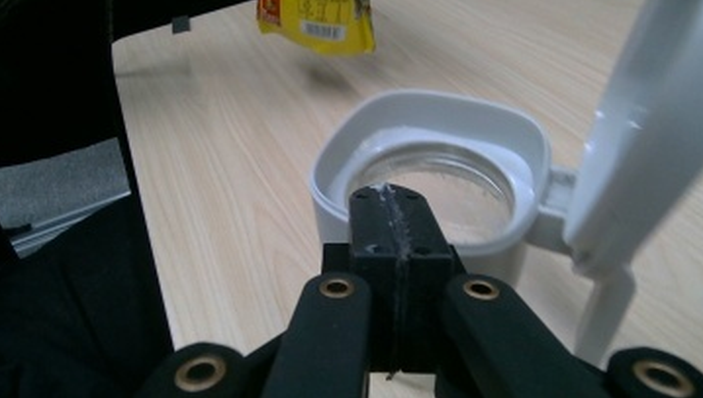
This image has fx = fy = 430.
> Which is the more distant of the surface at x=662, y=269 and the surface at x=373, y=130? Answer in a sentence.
Measured from the camera, the farther of the surface at x=662, y=269 and the surface at x=373, y=130 is the surface at x=662, y=269.
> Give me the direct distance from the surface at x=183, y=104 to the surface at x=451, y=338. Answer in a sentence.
As the crow flies, the surface at x=183, y=104 to the surface at x=451, y=338 is 364 mm.
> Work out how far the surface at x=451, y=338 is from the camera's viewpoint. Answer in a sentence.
The distance between the camera and the surface at x=451, y=338 comes out to 73 mm.
